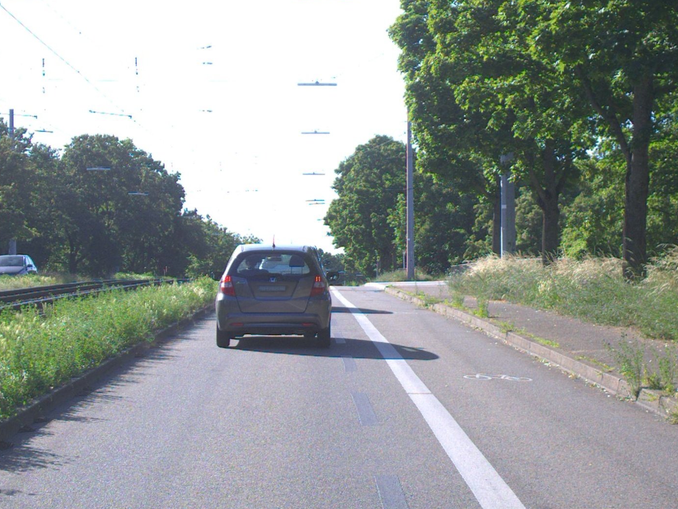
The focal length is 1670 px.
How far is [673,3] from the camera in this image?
20.8 metres

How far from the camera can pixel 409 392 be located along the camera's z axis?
54.8 feet

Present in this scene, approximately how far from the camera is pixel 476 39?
3280 cm

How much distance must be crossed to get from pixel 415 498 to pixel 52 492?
2.17m

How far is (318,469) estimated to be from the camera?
10994mm

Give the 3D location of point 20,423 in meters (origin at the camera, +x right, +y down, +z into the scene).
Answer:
(-2.43, 1.28, 12.76)

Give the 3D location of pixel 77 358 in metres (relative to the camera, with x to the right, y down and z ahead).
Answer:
(-2.58, 1.02, 16.52)

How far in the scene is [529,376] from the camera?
19342 millimetres

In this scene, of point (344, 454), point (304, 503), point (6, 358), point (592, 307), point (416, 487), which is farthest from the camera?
point (592, 307)

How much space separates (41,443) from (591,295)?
20.6 meters

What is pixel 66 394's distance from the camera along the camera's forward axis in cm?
1497

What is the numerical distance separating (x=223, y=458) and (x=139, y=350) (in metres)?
9.71

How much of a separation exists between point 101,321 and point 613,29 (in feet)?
25.8

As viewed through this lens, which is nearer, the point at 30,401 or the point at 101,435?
the point at 101,435

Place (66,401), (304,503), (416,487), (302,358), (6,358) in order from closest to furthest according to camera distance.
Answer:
(304,503) → (416,487) → (6,358) → (66,401) → (302,358)

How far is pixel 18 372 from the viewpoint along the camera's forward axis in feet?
45.9

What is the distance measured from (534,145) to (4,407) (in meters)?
31.2

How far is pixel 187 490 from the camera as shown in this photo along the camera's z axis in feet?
33.3

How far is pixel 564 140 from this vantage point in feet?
140

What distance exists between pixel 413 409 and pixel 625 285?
1605 centimetres

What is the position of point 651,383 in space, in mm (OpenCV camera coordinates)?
(3096, 1270, 16613)

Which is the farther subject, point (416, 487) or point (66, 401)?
point (66, 401)
